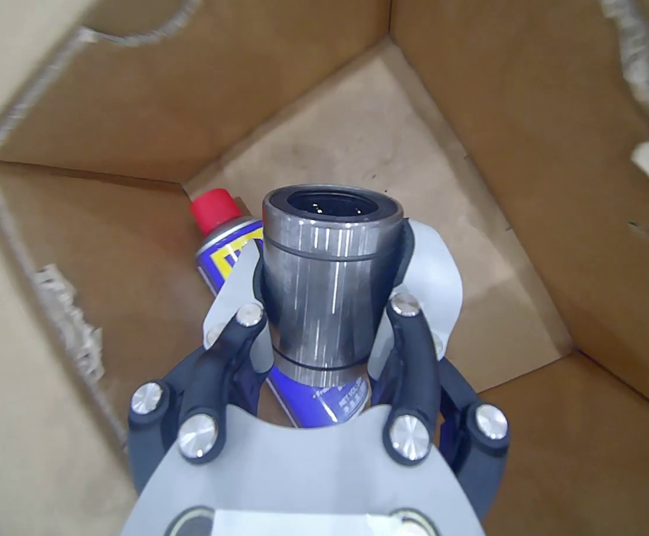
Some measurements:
Please report the distance between the lens and the spot at pixel (535,245). In centimeters, please. Use a full sentence. The picture puts the spot at pixel (535,245) at a depth of 19 centimeters.
Find the depth of the box floor at (362,137). In centimeters, please. Use a full sentence. As far as I can tell, the box floor at (362,137) is 22 centimeters from the camera.
how far is it the spot at pixel (535,245) to the spot at pixel (343,220)
In centimeters, please. Use a full sentence. As the crow flies, the spot at pixel (535,245) to the spot at pixel (343,220) is 18 centimeters.
Find the real distance, not the image one, between the box floor at (362,137) and the spot at pixel (306,255). In centimeters, please. Use a full sentence. The direct distance between the box floor at (362,137) and the spot at pixel (306,255) works out to 17 centimeters.
The steel cylinder at (328,249) is how far from the red cap at (216,211)? In centimeters, please. Use a full sentence. The segment joining the red cap at (216,211) and the steel cylinder at (328,249) has a length of 15 centimeters.
